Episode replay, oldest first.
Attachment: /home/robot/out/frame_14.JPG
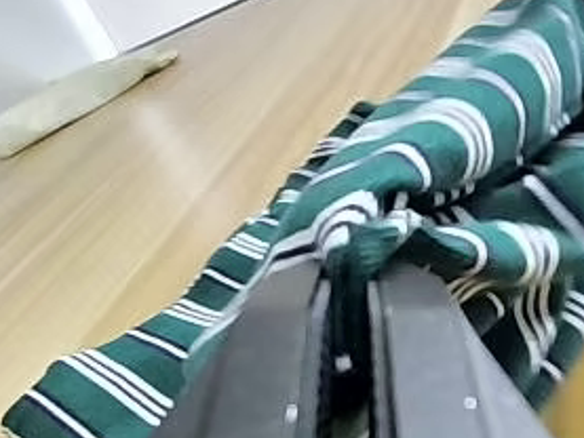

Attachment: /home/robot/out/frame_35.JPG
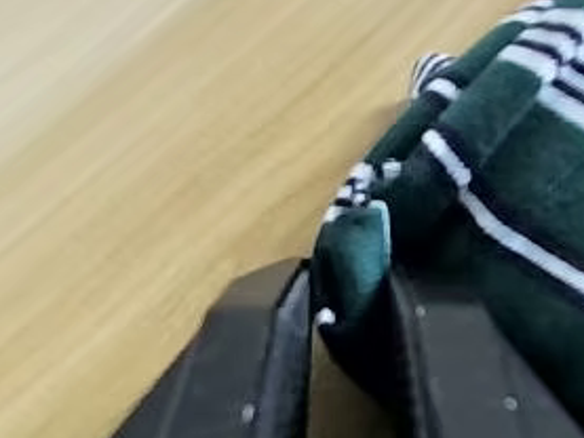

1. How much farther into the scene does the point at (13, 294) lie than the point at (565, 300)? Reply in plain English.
Around 45 mm deeper.
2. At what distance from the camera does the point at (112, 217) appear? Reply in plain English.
128 mm.
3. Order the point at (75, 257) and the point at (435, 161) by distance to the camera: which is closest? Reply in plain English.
The nearer one is the point at (435, 161).
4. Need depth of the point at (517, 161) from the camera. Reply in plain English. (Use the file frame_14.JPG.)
About 136 mm.
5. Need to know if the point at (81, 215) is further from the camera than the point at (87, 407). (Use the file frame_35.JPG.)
Yep
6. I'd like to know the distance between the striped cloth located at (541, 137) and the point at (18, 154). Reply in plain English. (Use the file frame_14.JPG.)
721 mm
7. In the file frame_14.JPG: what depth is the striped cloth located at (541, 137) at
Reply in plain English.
Roughly 138 mm.
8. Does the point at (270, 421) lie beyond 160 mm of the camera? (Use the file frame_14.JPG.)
Nope
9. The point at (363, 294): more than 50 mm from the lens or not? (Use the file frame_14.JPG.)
Yep
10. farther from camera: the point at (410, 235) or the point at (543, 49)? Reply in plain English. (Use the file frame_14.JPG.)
Looks like the point at (543, 49).
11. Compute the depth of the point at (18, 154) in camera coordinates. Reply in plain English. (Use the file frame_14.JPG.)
Its depth is about 756 mm.
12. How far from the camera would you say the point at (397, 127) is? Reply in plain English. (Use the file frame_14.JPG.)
I'd estimate 117 mm.
